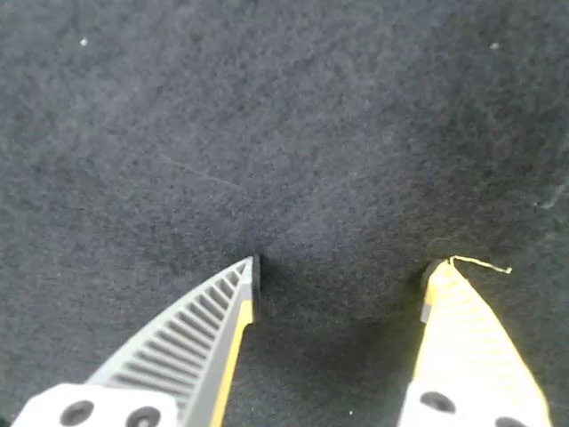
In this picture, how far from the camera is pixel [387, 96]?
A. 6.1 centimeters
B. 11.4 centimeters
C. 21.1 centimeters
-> B
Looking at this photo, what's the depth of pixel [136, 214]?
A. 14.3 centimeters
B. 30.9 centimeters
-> A
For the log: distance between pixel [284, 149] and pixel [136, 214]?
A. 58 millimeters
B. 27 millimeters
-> A
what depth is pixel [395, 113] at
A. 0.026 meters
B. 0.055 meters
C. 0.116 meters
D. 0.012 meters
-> C
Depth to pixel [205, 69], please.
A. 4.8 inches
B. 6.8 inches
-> A
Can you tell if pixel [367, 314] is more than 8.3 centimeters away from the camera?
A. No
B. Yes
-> B
